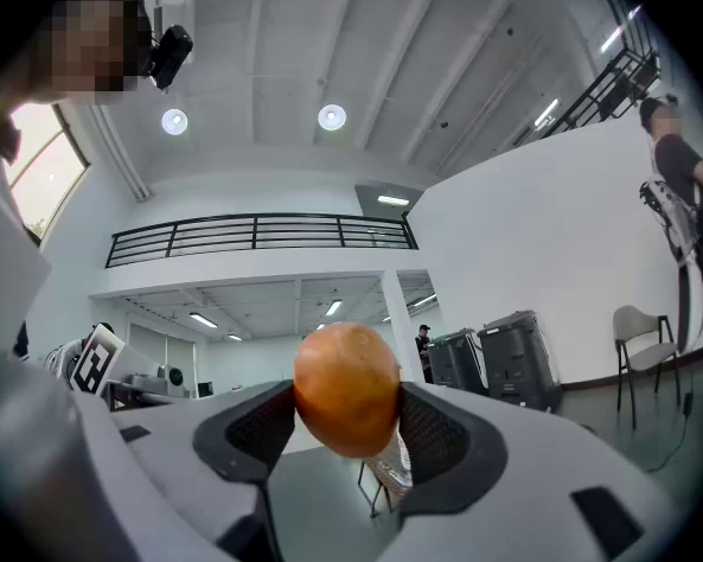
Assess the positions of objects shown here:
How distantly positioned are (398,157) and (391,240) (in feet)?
10.559

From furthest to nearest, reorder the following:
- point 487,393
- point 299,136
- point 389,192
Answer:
point 389,192
point 299,136
point 487,393

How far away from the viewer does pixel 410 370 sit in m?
2.268

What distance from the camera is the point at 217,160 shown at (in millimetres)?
2885

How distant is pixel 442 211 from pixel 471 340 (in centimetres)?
206.1

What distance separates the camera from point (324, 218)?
3.118m

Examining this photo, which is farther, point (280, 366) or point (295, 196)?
point (280, 366)

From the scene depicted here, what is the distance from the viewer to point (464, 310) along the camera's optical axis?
7.957 ft

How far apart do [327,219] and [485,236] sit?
2.510 meters

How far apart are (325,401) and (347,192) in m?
4.157

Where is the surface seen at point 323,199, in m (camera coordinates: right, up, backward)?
(-0.564, 1.633, -3.419)

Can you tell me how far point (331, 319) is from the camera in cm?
570.4

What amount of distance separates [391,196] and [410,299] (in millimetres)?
3165

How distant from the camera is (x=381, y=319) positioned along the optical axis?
6.356m

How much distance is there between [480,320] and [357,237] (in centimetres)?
239.5

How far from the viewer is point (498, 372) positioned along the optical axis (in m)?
1.273

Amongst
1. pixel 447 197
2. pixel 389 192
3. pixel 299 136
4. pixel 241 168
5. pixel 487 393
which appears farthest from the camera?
pixel 389 192

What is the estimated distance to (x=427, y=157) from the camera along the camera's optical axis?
15.280 feet

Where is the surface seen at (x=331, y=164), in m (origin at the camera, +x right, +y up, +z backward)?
(-0.452, 2.684, -3.726)

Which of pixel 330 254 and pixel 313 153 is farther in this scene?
pixel 313 153

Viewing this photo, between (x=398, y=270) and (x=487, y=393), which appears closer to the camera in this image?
(x=487, y=393)

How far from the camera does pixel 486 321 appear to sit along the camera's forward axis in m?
2.060

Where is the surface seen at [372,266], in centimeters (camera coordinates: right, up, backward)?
(33.6, 23.4, -280.0)
